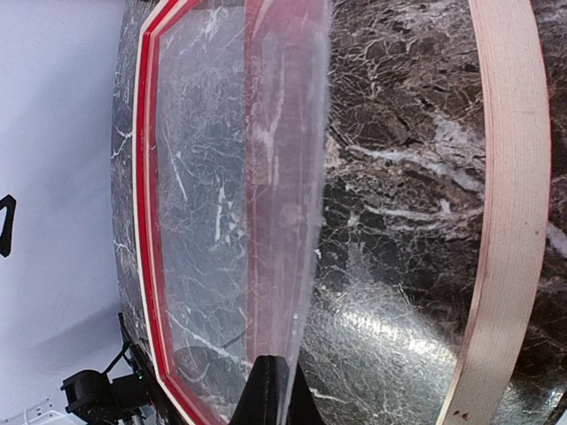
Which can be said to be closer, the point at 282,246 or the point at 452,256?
the point at 452,256

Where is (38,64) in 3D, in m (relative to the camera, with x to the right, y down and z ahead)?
(-0.455, -0.286, 0.411)

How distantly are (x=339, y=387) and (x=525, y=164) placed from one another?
0.412ft

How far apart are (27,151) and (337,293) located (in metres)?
0.60

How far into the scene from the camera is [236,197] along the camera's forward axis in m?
0.18

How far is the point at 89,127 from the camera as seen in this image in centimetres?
50.6

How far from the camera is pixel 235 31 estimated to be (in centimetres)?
17.0

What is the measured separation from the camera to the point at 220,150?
0.19 m

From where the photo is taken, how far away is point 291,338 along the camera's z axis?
0.510ft

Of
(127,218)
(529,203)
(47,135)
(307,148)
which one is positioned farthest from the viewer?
(47,135)

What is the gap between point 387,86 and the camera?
0.10 metres

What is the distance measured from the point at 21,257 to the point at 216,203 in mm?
531

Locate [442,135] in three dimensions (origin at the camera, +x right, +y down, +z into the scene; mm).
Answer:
(56, -26, 88)

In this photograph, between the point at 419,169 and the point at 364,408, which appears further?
the point at 364,408

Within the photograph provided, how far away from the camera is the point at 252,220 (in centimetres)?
17.2

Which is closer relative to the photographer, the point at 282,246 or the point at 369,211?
the point at 369,211

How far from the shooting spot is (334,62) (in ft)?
0.39

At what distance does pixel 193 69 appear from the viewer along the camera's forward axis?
217mm

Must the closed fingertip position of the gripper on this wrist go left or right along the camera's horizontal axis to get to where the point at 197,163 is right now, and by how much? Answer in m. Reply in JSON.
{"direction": "left", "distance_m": 0.059}

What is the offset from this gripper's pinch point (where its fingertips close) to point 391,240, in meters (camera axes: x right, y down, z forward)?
(0.043, -0.042, 0.014)

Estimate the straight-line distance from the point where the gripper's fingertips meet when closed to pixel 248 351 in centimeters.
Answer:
10.6

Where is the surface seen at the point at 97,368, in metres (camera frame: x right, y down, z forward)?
(-0.432, 0.377, 0.581)

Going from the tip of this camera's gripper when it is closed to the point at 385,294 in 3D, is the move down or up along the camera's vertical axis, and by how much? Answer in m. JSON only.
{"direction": "up", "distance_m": 0.020}

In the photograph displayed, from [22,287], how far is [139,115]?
47.7cm

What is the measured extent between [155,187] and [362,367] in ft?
0.85

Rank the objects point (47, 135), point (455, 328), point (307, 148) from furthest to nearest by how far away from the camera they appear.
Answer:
point (47, 135) > point (307, 148) > point (455, 328)

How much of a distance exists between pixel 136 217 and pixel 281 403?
279 millimetres
